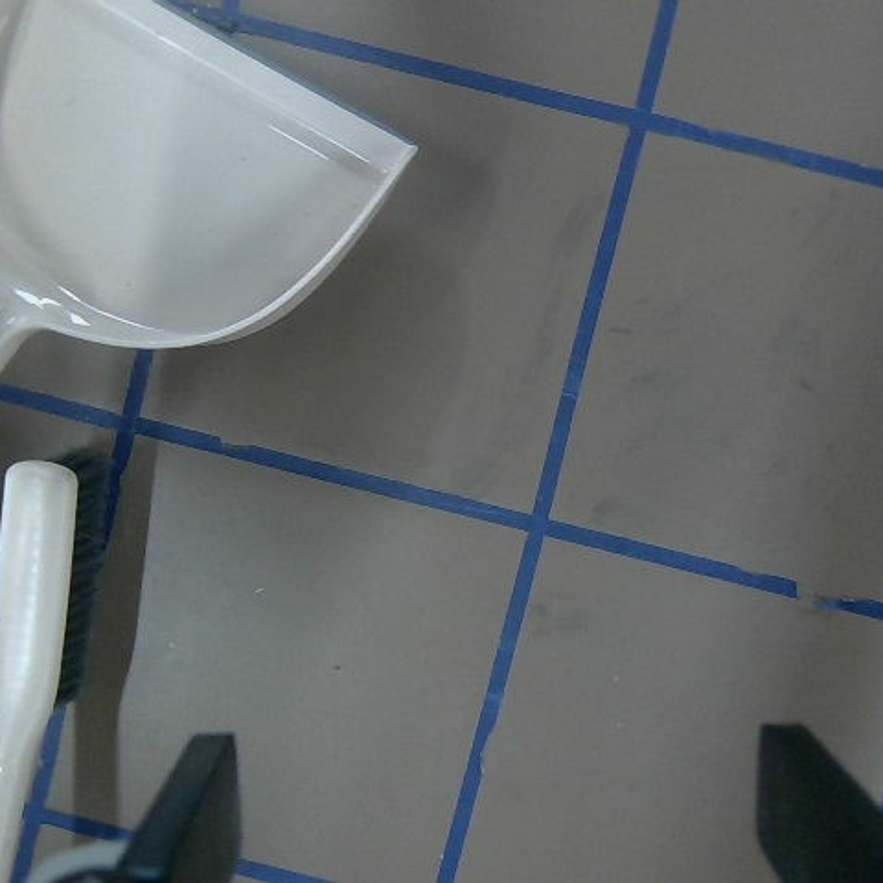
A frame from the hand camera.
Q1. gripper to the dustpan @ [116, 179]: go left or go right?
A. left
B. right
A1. A. left

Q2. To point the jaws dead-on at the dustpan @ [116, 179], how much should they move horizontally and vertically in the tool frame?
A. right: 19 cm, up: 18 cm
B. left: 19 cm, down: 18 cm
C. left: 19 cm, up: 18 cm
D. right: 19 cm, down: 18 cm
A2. C. left: 19 cm, up: 18 cm

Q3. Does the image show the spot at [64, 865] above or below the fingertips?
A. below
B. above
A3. A. below

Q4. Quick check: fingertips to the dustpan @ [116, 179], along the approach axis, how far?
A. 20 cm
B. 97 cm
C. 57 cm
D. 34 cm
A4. D. 34 cm

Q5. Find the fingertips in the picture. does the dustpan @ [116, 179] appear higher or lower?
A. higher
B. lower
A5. A. higher

